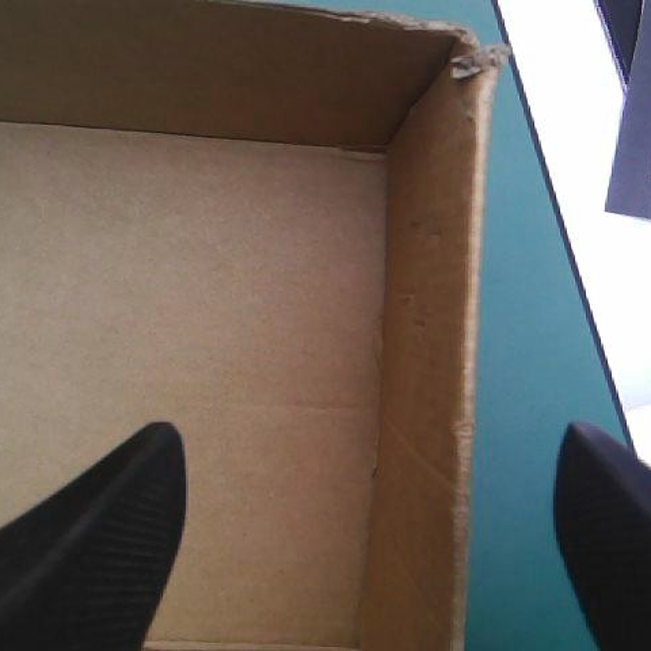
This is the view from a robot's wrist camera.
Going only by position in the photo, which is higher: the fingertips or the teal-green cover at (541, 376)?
In the photo, the teal-green cover at (541, 376) appears higher than the fingertips.
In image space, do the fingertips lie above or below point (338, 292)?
The fingertips appear below point (338, 292) in the photo.
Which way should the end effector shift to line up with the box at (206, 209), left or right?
Should be left.
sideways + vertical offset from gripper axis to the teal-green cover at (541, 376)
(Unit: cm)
Go 6.5 cm to the right and 4.3 cm down.
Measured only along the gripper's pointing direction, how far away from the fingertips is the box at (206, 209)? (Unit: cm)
About 13.1 cm along the axis.
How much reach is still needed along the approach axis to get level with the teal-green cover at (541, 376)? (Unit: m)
0.118 m.
